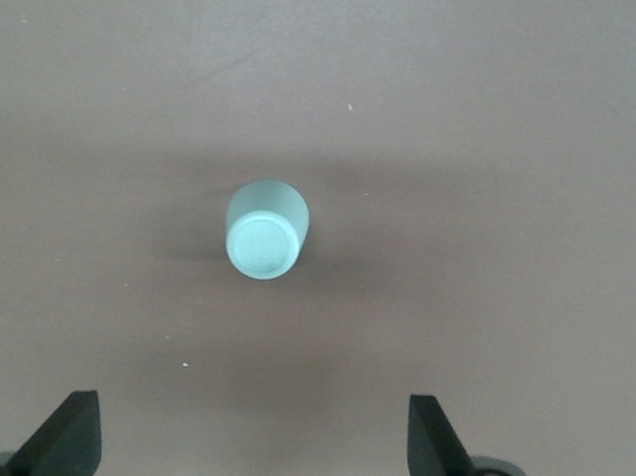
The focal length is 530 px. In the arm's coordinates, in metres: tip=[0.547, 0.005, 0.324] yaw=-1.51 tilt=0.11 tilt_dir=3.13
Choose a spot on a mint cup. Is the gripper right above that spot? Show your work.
Mint cup: at (266, 229)
Going straight down, the gripper lands at: (279, 222)
Gap right in the picture ~ -0.010 m
Gap up in the picture ~ -0.005 m
Picture right, in the arm's axes = (cos(yaw), sin(yaw)) = (cos(-1.51), sin(-1.51)) = (0.061, -0.998)
Picture up, in the arm's axes = (-sin(yaw), cos(yaw)) = (0.998, 0.061)
Move = gap right * picture right + gap up * picture up = -0.010 * (0.061, -0.998) + (-0.005) * (0.998, 0.061) = (-0.006, 0.010) m
New position = tip + move = (0.547, 0.005) + (-0.006, 0.010) = (0.541, 0.015) m
Length of the move = sqrt((-0.006)**2 + 0.010**2) = 0.012 m
Lined up (within 0.02 m)? 0.012 < 0.02, so yes
